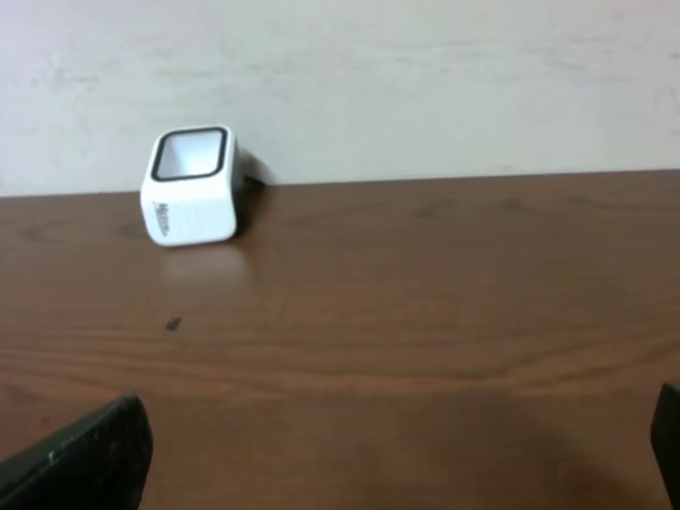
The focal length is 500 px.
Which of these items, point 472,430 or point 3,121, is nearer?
point 472,430

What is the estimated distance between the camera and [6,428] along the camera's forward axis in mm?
339

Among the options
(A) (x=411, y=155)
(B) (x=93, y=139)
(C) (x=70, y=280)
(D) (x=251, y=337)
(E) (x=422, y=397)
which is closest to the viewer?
(E) (x=422, y=397)

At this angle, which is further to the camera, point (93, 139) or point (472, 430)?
point (93, 139)

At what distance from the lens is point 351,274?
0.442 m

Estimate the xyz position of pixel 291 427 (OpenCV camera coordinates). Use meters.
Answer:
(-0.028, 0.104, 0.307)

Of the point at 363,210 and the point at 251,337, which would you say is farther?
the point at 363,210

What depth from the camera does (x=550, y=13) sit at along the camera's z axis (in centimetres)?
48.9

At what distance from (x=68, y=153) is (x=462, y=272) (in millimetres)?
521

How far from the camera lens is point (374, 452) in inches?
11.12

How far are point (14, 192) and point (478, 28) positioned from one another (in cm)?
62.1

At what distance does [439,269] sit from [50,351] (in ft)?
1.025

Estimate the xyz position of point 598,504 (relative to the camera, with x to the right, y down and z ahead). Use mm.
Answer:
(128, 124, 236)

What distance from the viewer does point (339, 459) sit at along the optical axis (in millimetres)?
282

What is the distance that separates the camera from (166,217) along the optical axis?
1.652 ft

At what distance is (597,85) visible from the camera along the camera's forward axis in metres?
0.517

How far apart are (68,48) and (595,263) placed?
0.600 metres

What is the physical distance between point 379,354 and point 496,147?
33.2 cm

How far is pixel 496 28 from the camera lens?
505 mm

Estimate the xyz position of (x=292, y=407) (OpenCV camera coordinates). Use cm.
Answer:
(-2.9, 9.6, 32.1)

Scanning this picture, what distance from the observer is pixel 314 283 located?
438 mm

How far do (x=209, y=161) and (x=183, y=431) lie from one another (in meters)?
0.293

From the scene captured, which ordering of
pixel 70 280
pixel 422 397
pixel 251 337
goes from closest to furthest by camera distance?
pixel 422 397, pixel 251 337, pixel 70 280
